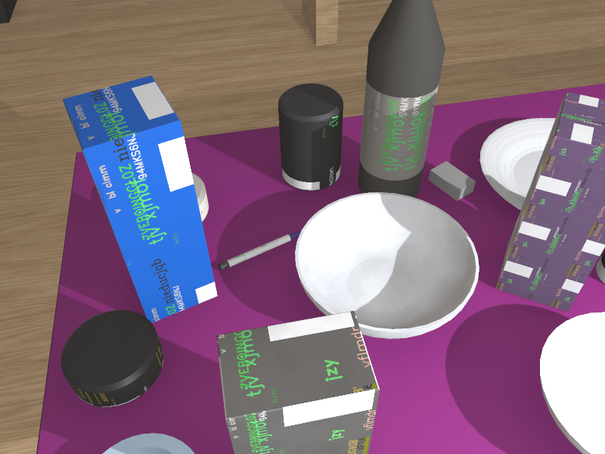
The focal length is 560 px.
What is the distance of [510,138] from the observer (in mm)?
726

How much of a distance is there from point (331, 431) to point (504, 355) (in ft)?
0.790

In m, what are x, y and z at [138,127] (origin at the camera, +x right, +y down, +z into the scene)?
(-0.122, -0.074, 0.411)

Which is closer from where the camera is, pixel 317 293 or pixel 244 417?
pixel 244 417

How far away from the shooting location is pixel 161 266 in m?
0.508

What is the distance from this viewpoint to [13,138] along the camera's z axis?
1.881m

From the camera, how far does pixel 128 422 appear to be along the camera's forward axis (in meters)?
0.484

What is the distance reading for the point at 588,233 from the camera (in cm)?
48.2

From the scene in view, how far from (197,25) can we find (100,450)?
224.4cm

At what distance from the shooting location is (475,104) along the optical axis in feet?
2.646

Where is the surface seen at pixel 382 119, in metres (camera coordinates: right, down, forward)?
(0.084, -0.112, 0.583)

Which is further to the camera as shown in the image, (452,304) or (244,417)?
(452,304)

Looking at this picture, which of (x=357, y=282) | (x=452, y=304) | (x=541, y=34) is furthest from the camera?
(x=541, y=34)

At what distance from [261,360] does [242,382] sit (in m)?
0.018

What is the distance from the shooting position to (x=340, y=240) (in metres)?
0.606

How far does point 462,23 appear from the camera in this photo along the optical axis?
2.397 metres

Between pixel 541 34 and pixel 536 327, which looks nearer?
pixel 536 327

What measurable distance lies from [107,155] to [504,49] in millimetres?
2171

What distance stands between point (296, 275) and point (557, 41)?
7.018ft

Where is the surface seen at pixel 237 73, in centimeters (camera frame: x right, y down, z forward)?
(-25.3, -59.5, 214.7)

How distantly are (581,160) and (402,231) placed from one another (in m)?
0.212

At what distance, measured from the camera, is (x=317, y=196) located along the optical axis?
0.677 metres

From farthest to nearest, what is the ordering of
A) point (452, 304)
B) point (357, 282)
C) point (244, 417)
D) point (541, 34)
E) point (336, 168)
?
point (541, 34) > point (336, 168) > point (357, 282) > point (452, 304) > point (244, 417)
